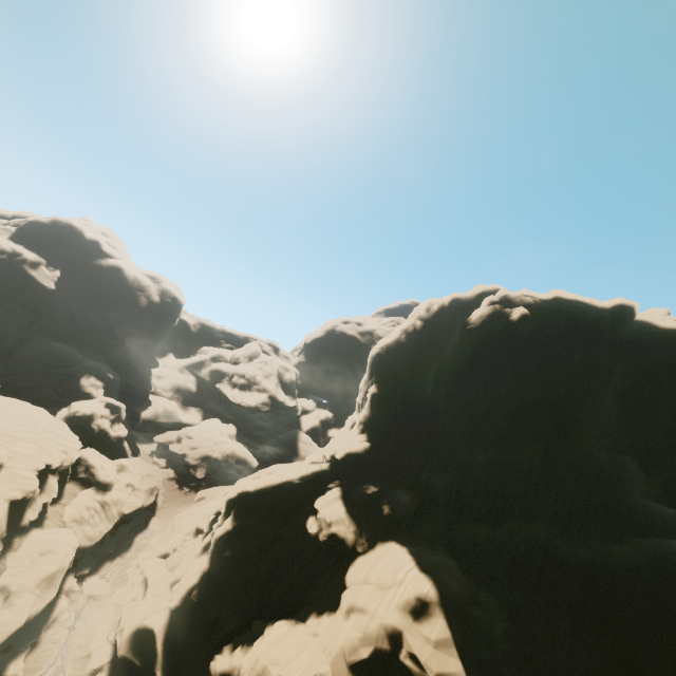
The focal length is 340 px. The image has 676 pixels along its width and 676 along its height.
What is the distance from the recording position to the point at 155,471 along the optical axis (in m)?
52.5

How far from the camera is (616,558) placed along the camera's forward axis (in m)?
24.1

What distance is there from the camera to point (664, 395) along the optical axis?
3064 centimetres

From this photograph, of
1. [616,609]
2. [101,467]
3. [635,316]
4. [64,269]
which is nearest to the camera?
[616,609]

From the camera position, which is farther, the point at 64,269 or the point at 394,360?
the point at 64,269

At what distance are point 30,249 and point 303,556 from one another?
223 feet

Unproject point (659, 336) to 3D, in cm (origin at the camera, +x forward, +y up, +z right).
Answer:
(3120, 15, 2969)

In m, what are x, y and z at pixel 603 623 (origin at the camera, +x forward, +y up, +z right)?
(22.14, -18.72, 17.40)

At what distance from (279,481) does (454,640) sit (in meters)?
17.4

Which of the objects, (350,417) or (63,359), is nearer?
(350,417)

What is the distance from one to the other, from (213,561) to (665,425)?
137 ft

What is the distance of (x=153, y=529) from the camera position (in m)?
46.2

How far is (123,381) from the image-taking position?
69125mm

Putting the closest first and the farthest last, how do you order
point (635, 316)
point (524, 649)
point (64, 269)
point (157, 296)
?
point (524, 649) → point (635, 316) → point (64, 269) → point (157, 296)

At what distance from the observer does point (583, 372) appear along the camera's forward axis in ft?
95.8

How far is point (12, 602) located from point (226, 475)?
1597 inches

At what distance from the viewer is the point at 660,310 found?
3972cm

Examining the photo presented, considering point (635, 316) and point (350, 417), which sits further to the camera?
point (350, 417)

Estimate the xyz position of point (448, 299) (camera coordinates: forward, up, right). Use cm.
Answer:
(3362, 384, 1098)

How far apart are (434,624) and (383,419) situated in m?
16.4

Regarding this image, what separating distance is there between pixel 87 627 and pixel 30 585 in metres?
6.83

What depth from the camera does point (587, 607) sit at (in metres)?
22.7

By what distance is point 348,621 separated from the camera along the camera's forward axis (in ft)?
72.8
